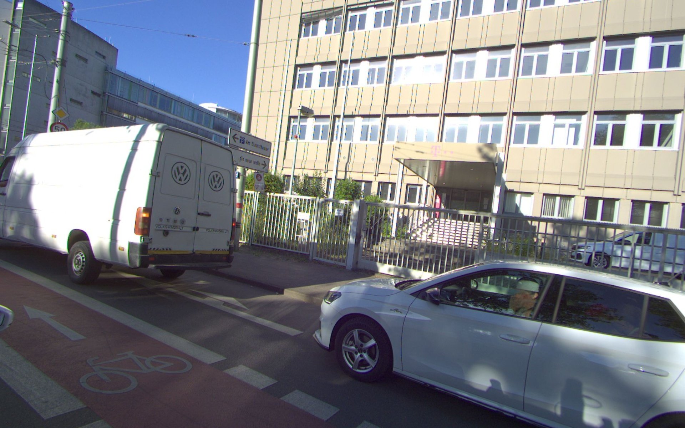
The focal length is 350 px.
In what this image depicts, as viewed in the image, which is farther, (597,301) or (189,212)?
(189,212)

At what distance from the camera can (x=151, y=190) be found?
5169 millimetres

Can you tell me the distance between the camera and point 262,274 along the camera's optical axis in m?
8.53

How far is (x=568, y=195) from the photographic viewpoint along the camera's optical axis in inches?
897

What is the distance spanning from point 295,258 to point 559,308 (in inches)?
357

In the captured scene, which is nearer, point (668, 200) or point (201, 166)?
point (201, 166)

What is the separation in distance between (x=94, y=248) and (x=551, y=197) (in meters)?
29.3

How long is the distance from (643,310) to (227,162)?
6.04m

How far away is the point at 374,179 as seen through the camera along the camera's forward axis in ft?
93.9

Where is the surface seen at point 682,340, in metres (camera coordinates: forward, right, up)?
(2.65, 2.54, -0.85)

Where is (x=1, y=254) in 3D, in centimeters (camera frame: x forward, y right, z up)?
(729, -709, -62)

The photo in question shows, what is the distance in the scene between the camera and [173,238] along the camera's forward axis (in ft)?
18.1

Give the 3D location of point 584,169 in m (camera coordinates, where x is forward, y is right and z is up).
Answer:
(22.52, 15.38, 3.35)

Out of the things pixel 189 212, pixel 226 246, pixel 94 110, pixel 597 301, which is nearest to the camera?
pixel 597 301

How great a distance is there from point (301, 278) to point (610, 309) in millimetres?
6383

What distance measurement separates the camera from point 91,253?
5.60 meters

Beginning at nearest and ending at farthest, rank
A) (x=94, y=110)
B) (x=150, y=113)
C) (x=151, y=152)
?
(x=151, y=152) < (x=94, y=110) < (x=150, y=113)

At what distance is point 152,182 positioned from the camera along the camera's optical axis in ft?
17.0

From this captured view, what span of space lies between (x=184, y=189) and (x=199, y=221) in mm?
579

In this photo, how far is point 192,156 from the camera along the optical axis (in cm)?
574

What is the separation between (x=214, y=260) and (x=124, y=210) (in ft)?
5.26

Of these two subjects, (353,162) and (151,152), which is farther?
(353,162)

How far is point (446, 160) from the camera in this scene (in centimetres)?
1652
